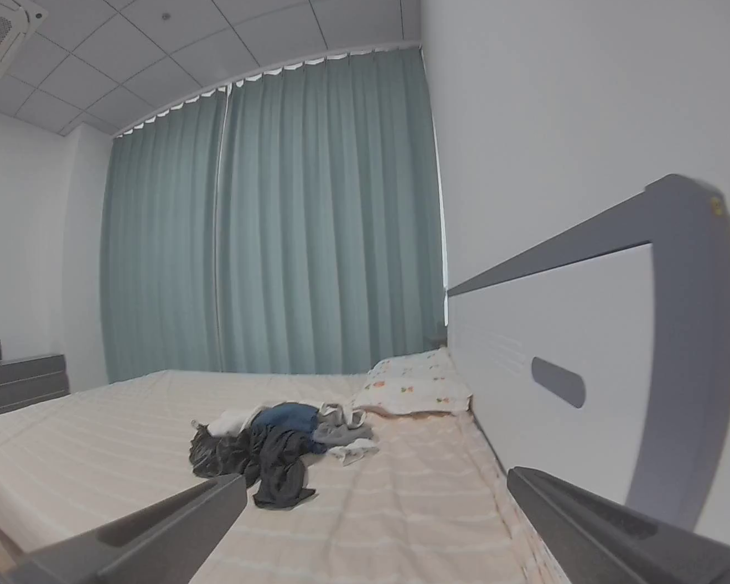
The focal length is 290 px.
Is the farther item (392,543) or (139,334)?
(139,334)

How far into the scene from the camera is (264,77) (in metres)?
2.20

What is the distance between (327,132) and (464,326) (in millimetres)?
1826

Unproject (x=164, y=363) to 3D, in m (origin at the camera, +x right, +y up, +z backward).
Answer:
(-1.818, -0.592, -2.217)

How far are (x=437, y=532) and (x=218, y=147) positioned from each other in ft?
9.31

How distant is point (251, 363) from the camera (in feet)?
6.80

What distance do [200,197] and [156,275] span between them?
80.0cm

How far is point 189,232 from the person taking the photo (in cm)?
221.5

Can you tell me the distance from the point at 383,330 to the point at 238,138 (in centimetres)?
197.6

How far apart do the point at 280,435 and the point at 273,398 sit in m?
0.58

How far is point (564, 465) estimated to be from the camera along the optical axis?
26.9cm

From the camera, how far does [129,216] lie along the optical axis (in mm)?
2362

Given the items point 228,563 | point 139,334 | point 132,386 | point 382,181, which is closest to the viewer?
point 228,563

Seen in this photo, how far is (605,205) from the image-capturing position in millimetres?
229

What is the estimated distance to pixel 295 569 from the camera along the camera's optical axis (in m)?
0.29

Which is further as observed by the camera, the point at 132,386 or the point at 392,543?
the point at 132,386

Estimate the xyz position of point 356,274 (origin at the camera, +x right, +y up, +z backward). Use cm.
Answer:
(-6.1, 11.8, -197.6)

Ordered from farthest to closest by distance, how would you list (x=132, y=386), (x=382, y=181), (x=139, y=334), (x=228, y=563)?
(x=139, y=334)
(x=382, y=181)
(x=132, y=386)
(x=228, y=563)

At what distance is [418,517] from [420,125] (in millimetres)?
2266

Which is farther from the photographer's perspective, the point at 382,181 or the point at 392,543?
the point at 382,181

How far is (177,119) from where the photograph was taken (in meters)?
2.33

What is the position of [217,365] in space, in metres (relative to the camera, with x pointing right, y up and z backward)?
(-1.194, -0.566, -2.109)

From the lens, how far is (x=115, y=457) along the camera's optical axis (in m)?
0.56
